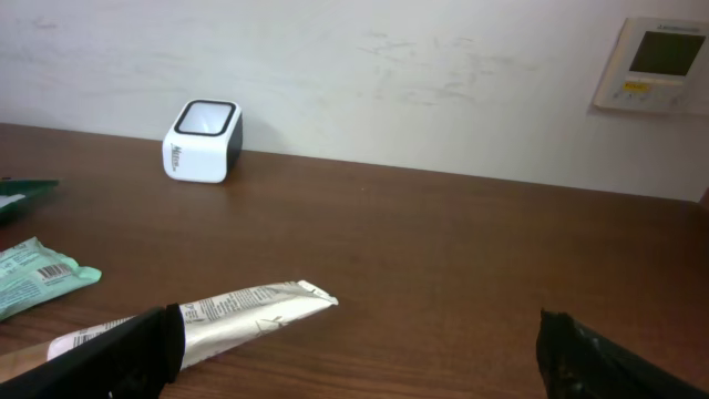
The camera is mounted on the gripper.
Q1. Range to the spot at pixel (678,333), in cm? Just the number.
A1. 34.3

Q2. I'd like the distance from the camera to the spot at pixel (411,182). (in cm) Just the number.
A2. 58.7

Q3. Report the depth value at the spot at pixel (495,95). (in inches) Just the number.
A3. 22.2

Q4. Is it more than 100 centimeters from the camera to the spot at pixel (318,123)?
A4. No

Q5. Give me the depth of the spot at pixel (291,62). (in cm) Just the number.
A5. 56.7

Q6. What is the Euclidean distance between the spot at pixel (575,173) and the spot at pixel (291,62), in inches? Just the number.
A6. 20.1

